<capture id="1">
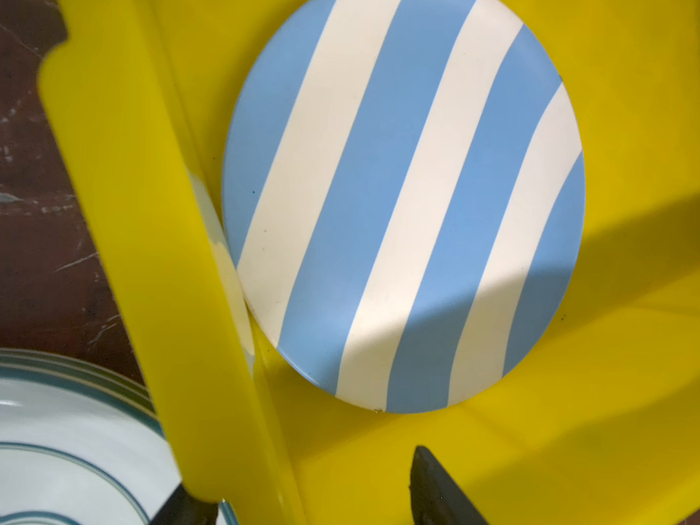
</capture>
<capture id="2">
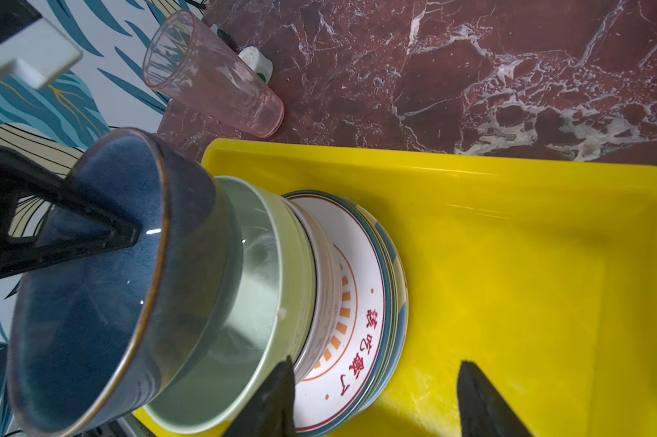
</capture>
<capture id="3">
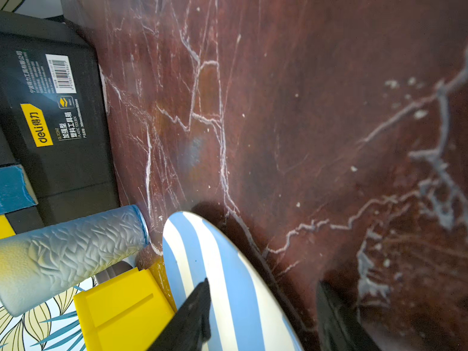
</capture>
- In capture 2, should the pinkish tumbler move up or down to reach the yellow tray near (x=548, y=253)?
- down
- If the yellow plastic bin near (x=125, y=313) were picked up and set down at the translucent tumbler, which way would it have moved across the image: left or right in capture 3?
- left
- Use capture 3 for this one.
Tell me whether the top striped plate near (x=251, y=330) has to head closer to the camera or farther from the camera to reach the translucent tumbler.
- farther
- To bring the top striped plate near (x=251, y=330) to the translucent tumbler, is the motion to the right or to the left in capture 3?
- left
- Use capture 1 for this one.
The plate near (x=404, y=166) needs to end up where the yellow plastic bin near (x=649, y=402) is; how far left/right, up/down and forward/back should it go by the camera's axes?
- right by 4.1 in; down by 4.1 in; back by 0.9 in
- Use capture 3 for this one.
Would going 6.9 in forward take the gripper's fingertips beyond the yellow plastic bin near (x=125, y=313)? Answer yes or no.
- yes
